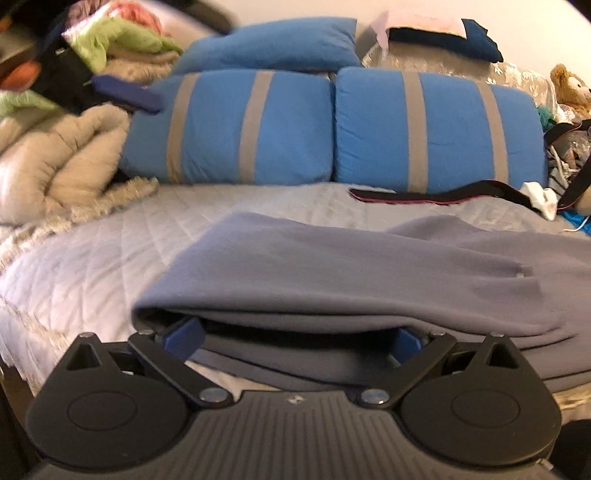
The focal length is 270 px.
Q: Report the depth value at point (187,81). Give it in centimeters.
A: approximately 62.7 cm
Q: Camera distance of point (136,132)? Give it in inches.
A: approximately 24.8 in
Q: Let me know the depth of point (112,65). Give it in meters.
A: approximately 0.568 m
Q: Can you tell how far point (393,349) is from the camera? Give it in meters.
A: approximately 0.111 m
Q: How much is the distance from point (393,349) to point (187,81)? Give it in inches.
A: approximately 31.8 in
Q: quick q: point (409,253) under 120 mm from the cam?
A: nope
